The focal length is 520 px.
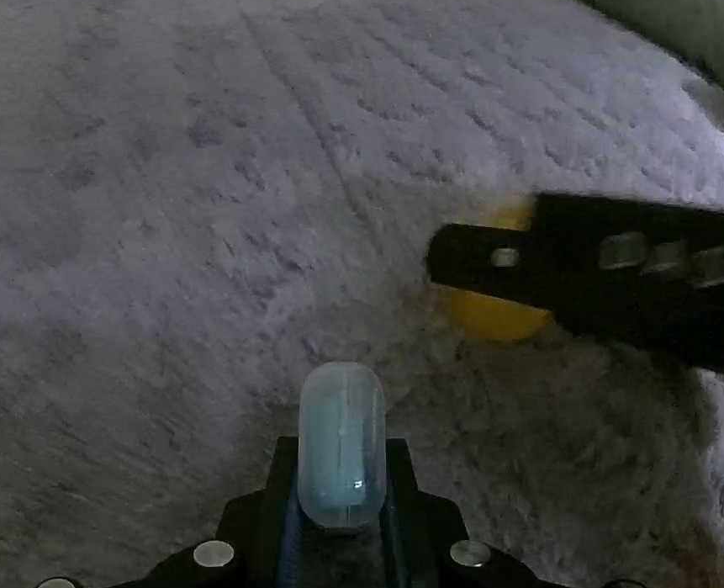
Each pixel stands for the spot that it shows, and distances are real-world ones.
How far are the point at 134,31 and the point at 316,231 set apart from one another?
0.289m

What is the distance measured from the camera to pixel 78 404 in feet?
0.466

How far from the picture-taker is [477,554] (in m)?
0.076

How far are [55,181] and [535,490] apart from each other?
23.8cm

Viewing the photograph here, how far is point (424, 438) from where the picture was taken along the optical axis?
15.1 centimetres

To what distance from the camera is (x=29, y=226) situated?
7.48 inches

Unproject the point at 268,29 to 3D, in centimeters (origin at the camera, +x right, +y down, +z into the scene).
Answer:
(-7.0, -20.7, 36.4)

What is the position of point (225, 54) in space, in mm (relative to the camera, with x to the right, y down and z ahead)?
(-92, -166, 323)

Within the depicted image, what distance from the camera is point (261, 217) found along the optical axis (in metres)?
0.209

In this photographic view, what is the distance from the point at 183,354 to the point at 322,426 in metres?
0.074

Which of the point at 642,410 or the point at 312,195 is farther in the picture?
the point at 312,195

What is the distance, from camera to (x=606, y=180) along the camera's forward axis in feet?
0.879

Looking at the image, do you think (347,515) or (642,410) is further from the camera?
(642,410)

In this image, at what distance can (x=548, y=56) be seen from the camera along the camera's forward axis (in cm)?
40.1

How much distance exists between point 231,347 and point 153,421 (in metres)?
0.036

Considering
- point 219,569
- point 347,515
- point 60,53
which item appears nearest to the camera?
point 219,569

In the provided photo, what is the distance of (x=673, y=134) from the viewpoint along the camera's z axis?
338mm

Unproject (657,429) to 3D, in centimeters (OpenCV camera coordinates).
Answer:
(10.7, 4.7, 16.1)

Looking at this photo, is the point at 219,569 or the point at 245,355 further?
the point at 245,355

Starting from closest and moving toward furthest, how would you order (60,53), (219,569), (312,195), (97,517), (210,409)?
(219,569)
(97,517)
(210,409)
(312,195)
(60,53)

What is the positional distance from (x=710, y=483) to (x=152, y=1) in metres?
0.546

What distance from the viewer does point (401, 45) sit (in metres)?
0.366

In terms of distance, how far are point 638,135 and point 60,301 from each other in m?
0.363
